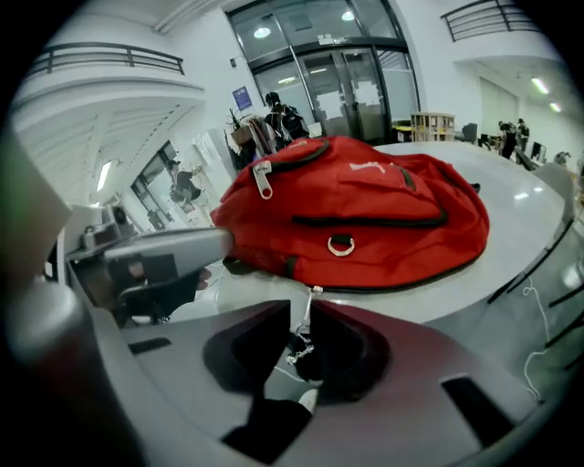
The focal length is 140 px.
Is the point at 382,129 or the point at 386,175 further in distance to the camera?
the point at 382,129

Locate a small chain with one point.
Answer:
(309,348)

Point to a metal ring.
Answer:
[341,243]

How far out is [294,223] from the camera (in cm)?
16.6

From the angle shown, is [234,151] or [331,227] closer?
[331,227]

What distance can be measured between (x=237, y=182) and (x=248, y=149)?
101.57 inches

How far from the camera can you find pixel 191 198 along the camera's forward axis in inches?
83.60

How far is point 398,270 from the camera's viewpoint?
0.401 feet

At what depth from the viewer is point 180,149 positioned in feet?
7.620

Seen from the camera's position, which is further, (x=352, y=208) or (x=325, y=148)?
(x=325, y=148)

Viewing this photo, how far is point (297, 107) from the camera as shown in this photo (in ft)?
7.443

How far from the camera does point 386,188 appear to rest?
147 mm

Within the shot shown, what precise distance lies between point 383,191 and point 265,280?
194 millimetres

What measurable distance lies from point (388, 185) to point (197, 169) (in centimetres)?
342.3

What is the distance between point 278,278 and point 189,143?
371.7cm

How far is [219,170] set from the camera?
2.478 metres

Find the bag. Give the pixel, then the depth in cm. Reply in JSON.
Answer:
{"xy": [365, 211], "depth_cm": 14.5}

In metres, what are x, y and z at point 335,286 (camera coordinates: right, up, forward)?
(0.040, -0.058, 0.140)

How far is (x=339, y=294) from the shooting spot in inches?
5.63

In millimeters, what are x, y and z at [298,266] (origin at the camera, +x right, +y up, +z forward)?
(1, -40, 159)
